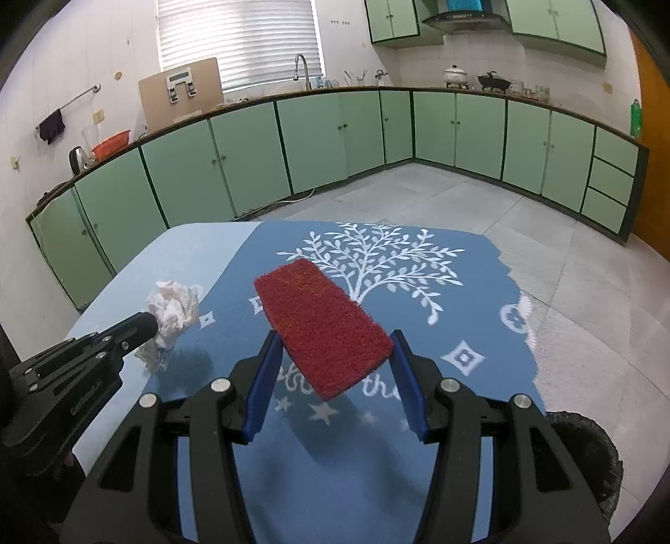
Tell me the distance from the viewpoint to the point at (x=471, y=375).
About 15.6cm.
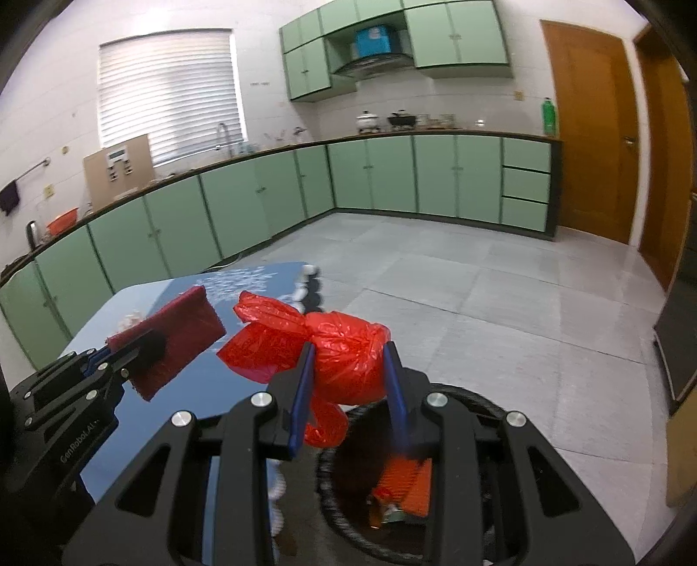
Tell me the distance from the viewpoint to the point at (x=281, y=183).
About 208.6cm.
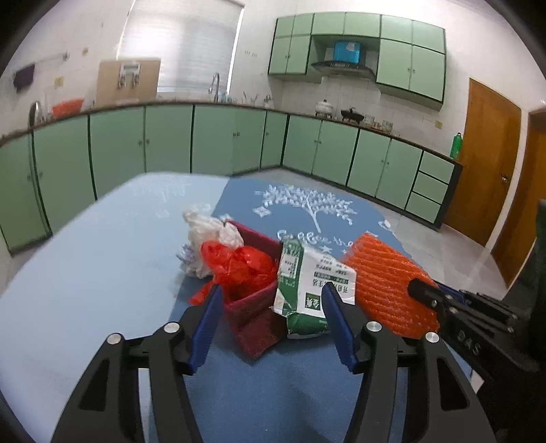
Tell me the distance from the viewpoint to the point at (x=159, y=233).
About 25.6cm.
